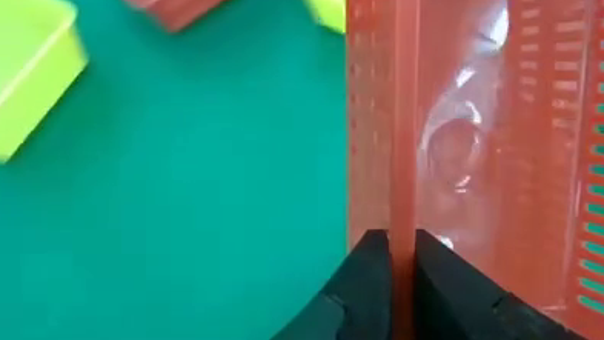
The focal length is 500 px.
Query: distance the point at column 6, row 57 and the point at column 297, row 339
Measure in cm. Answer in JSON.
Result: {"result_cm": 39.2}
Query: Which one is closer to the lens, the point at column 43, row 277 or the point at column 369, row 311, in this image? Answer in JSON.
Result: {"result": "point at column 369, row 311"}
Query: How much more remote from the camera is the point at column 6, row 57 than the point at column 297, row 339? Measure in cm. Answer in JSON.
Result: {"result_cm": 31.5}
Query: how far apart the point at column 311, row 174 and the point at column 369, row 311
Measure in cm. Answer in JSON.
Result: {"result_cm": 26.9}
